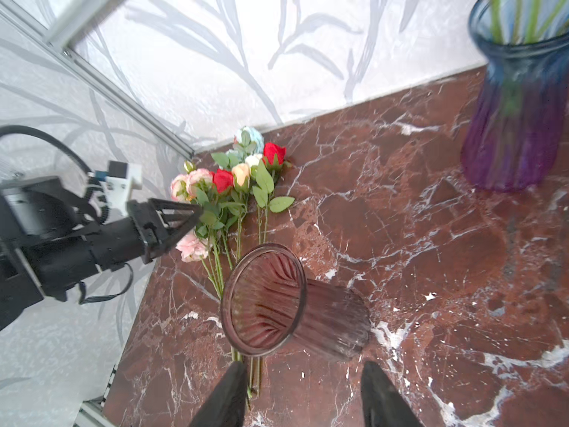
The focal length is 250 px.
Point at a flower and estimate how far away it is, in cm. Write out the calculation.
Position in the image: (193, 246)
Opposite edges: (181, 252), (206, 240)
Apparent size = √((206 − 181)² + (252 − 240)²) = 28 px
Actual size ≈ 5.9 cm
Distance = focal length × actual size ÷ apparent size = 250 × 5.9 ÷ 28 = 52.7 cm
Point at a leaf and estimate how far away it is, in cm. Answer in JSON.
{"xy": [281, 202], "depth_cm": 55.2}
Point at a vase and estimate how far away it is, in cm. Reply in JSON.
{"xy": [521, 50], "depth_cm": 20.2}
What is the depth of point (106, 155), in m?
0.708
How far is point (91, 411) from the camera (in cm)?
61.5
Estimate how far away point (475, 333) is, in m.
0.319
